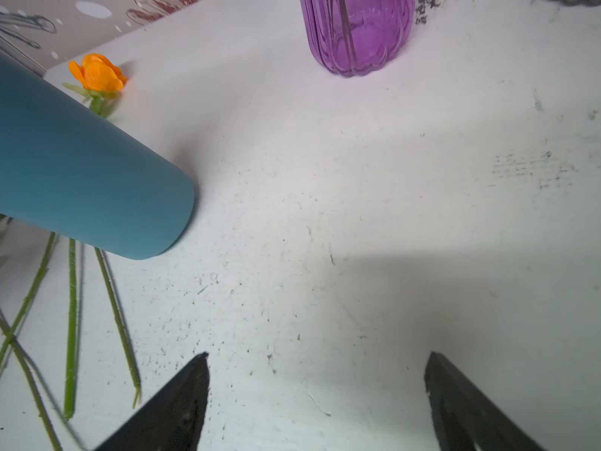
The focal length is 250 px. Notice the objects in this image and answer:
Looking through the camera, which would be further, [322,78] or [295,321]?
[322,78]

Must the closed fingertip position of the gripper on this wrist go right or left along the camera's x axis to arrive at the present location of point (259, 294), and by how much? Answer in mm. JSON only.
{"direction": "left", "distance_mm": 39}

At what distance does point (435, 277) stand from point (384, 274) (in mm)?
33

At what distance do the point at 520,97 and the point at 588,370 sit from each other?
177 mm

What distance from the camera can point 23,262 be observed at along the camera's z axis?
365 millimetres

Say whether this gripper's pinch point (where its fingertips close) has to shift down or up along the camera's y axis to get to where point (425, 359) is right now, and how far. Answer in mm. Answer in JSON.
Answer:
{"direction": "down", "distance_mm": 27}

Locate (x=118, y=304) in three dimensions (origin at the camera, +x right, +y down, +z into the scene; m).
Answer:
(-0.180, 0.073, 0.268)

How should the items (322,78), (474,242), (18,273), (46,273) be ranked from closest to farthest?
(474,242)
(322,78)
(46,273)
(18,273)

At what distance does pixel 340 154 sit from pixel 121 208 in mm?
188

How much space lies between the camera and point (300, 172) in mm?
240

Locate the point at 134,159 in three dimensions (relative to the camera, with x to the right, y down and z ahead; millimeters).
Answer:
(-137, -51, 221)

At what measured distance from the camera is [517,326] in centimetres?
13.7

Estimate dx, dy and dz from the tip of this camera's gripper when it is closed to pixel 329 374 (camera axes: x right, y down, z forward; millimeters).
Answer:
(14, 44, 73)

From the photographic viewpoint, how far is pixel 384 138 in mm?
218

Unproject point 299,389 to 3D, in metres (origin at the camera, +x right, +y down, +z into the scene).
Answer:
(0.000, 0.103, 0.172)

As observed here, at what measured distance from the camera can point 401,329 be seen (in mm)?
161

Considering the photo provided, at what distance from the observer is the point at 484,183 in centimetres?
17.2

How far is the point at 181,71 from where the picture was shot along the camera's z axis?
0.401 meters

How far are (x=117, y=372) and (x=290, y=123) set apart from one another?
271mm

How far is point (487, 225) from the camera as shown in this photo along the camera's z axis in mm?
162

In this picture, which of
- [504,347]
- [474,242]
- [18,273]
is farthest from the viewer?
[18,273]

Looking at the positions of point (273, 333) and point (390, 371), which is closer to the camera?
point (390, 371)

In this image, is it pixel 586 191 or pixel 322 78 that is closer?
pixel 586 191

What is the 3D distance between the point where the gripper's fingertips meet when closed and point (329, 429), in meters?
0.094

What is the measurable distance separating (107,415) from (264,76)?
354mm

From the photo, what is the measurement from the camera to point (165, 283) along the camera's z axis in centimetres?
25.4

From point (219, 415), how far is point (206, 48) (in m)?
0.447
